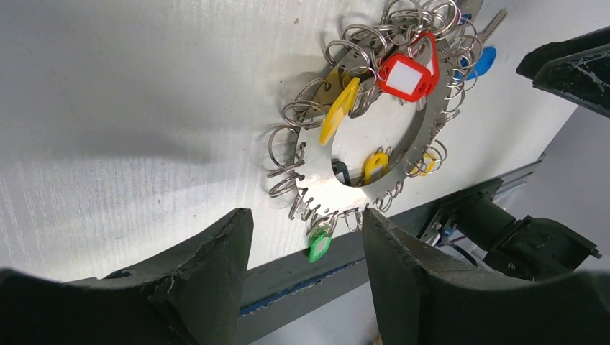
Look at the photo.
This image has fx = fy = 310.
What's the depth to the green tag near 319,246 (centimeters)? 27.1 centimeters.
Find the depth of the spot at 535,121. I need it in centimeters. 45.0 centimeters.
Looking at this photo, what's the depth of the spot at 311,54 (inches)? 6.3 inches.
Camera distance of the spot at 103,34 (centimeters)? 10.4 centimeters.
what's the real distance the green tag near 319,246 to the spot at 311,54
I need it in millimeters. 167 millimeters.
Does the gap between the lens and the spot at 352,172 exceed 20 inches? No.
